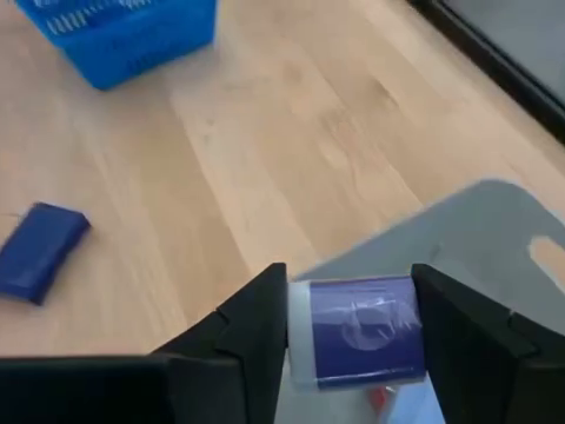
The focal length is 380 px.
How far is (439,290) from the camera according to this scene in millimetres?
82

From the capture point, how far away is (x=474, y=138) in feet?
1.077

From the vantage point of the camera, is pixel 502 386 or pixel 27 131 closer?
pixel 502 386

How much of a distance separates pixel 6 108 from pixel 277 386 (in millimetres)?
364

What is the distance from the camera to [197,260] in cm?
26.3

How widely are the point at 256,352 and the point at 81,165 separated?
0.944 feet

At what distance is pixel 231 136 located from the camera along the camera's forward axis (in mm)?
325

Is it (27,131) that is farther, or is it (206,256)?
(27,131)

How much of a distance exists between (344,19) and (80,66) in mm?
271

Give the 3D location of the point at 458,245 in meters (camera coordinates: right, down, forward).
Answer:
(0.119, 0.023, 0.250)

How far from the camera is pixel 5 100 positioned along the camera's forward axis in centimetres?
34.3

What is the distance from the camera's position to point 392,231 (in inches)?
7.33

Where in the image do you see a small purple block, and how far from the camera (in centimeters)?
(364, 330), 8.8 centimeters

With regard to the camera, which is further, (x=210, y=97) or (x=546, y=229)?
(x=210, y=97)

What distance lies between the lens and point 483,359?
64 millimetres

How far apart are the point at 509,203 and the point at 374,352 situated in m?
0.164

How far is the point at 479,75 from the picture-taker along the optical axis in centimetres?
37.4

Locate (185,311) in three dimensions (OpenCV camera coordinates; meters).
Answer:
(-0.060, 0.062, 0.245)
